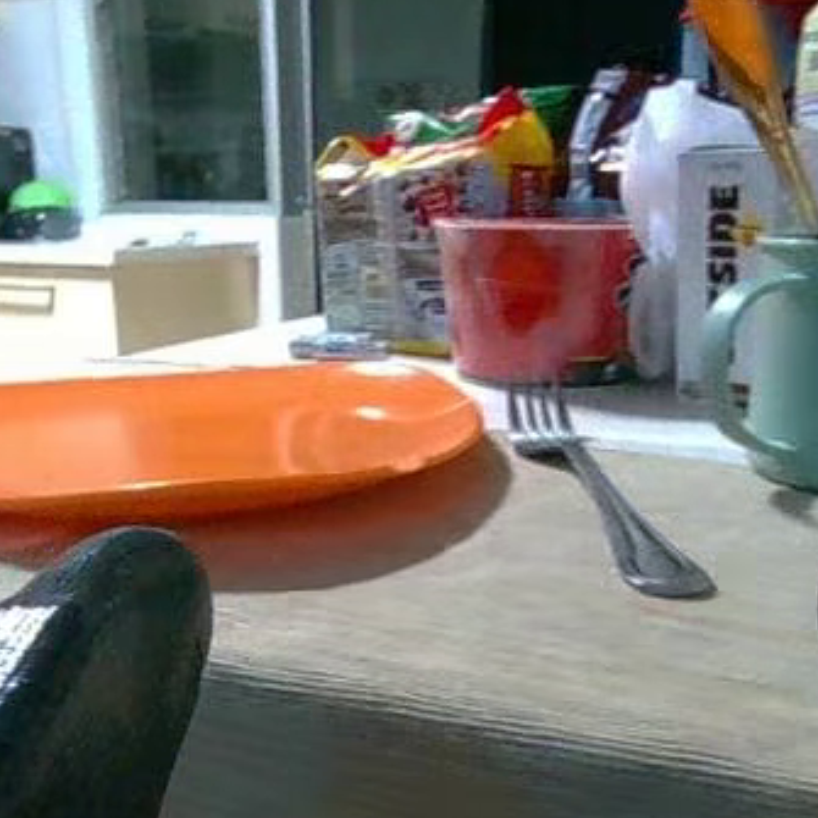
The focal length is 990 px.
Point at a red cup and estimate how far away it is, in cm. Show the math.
Location: (533, 286)
Opposite edges: (446, 300), (627, 303)
Span in pixels = sqrt((627 - 446)^2 + (303 - 300)^2) = 181 px
True span: about 9.5 cm
Distance = focal length * true span / span in pixels = 990 * 9.5 / 181 = 52.0 cm
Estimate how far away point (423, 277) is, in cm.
60.0
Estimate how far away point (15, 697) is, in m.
0.067
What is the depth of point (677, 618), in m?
0.213
